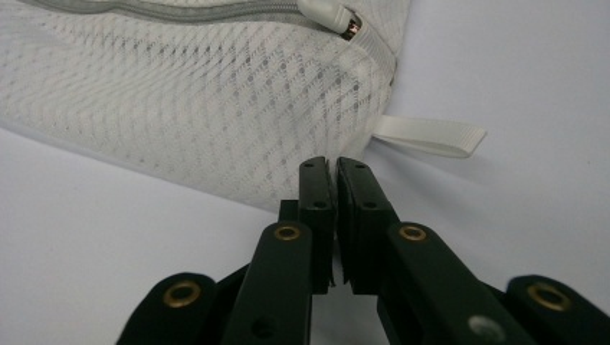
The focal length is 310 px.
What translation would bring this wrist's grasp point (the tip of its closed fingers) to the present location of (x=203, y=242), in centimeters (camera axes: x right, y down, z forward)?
(-4.6, 1.9, 0.2)

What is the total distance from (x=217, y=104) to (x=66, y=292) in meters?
0.088

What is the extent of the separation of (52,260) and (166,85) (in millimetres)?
79

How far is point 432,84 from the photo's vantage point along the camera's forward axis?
138 mm

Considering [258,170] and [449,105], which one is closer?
[258,170]

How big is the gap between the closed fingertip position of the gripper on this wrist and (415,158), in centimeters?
3.9

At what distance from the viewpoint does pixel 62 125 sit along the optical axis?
0.131 metres

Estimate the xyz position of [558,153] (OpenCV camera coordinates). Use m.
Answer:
(0.100, -0.007, 0.122)

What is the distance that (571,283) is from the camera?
10.3 cm

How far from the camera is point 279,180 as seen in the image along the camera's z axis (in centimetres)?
10.3

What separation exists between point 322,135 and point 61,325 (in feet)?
0.366

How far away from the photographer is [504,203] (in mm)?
115

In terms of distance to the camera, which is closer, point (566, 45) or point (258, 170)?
point (258, 170)

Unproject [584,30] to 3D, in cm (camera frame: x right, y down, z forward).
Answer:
(13.2, -6.7, 14.7)

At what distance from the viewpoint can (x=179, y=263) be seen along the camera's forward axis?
0.365 feet

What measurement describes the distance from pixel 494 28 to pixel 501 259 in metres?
0.111

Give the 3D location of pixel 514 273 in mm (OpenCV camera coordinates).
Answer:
(71, 35, 105)

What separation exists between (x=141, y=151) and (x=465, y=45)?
0.152 m

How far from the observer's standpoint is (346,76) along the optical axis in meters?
0.107

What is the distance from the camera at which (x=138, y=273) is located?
112 mm

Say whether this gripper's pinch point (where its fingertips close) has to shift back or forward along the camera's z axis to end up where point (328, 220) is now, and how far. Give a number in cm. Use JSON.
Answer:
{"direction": "back", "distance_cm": 4.0}

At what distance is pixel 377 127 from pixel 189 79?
0.074 meters

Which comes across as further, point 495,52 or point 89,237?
point 495,52

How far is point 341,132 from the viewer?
4.13 inches

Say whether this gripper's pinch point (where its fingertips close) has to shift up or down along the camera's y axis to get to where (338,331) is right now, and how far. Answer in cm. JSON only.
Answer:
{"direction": "down", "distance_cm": 4.6}
